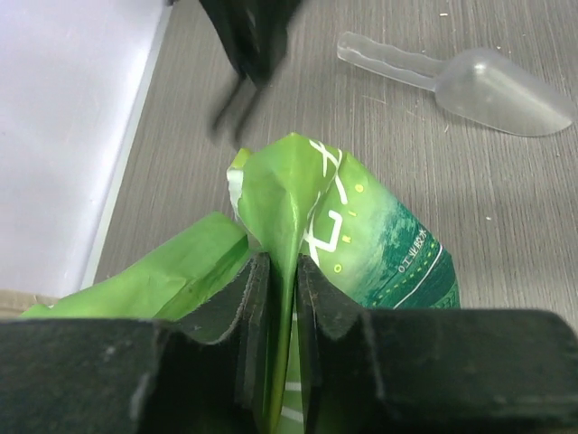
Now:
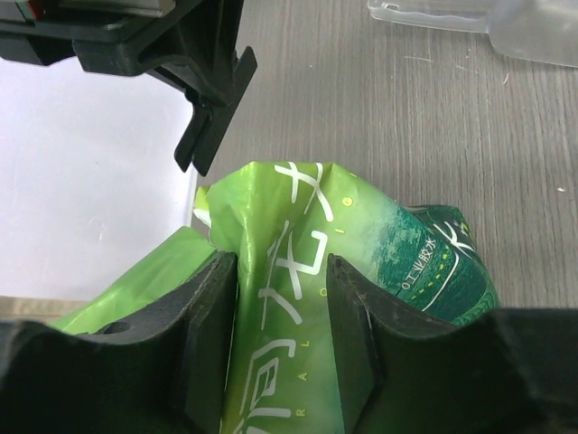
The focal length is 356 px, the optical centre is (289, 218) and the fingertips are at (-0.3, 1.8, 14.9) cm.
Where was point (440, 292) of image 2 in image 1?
[424, 278]
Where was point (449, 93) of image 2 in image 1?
[401, 132]
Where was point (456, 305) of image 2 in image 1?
[433, 293]
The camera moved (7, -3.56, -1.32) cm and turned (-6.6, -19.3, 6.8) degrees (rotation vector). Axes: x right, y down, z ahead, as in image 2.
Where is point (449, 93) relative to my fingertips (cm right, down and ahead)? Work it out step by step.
Same point in image 1: (401, 132)
Lens distortion: small
Without the rotation = (401, 132) rotated by (6.6, 19.3, -6.8) degrees = (546, 42)
Disparity in x = 546 - 449 = 97 px
Pixels from centre = 546 - 289 = 257 px
Depth = (focal length * move right - pixels from centre * move ahead) / disparity = (356 * 7 - 257 * (-1.32)) / 97 = (2492 - (-339.24)) / 97 = 2831.24 / 97 = 29.2 cm
Right of the camera ≈ 13.2 cm
Down from the camera ≈ -10.4 cm
From the fingertips = (right, down, depth) - fingertips = (13.2, -10.4, 29.2) - (-0.3, 1.8, 14.9) = (13.5, -12.2, 14.3) cm
Would closing now pinch that exact spot? no
